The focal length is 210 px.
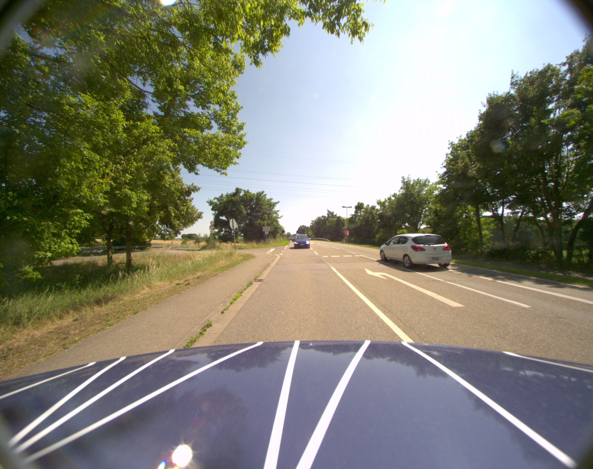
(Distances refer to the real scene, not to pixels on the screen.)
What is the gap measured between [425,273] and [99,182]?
32.8 ft

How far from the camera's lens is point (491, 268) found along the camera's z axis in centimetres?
988

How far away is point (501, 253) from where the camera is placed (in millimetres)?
13628

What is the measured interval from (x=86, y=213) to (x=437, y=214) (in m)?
24.5

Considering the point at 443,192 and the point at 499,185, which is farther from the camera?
the point at 443,192

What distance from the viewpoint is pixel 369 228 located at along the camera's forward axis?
39.4m

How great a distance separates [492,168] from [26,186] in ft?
59.6

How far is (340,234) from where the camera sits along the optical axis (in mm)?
64512

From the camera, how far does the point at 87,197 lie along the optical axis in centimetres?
465

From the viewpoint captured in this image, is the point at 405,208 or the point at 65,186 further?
the point at 405,208

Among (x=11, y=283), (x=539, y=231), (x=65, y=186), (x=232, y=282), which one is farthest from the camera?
(x=539, y=231)

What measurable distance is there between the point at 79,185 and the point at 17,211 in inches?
36.2

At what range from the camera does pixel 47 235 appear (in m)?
3.82

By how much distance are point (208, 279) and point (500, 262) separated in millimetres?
17411

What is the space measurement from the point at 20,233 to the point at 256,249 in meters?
23.6

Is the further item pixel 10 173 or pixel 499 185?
pixel 499 185

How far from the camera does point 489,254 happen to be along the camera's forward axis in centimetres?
1439

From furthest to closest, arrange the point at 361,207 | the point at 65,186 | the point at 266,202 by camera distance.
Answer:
the point at 361,207, the point at 266,202, the point at 65,186

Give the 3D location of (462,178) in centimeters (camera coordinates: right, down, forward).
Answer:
(1139, -403, 1438)

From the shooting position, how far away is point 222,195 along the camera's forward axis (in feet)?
113

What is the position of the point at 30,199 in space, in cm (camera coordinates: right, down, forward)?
(-474, -66, 370)

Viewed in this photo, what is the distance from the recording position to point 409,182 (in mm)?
27238

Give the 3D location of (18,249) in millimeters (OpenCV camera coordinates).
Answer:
(-5067, 226, 3778)
